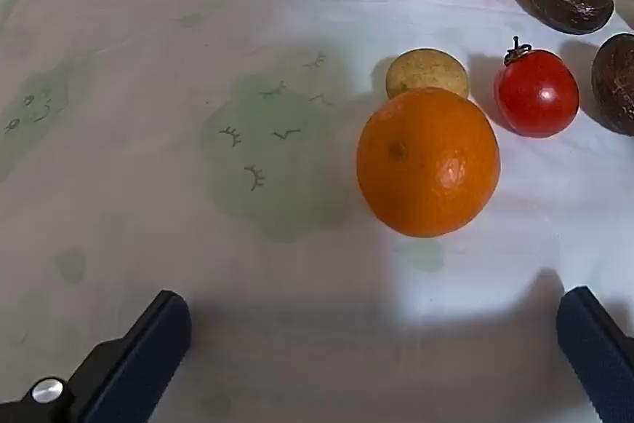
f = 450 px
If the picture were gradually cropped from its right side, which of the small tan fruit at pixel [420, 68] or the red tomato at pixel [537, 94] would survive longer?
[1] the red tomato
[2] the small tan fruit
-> [2]
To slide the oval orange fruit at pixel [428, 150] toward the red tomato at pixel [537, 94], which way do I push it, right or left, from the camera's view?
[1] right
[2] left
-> [1]
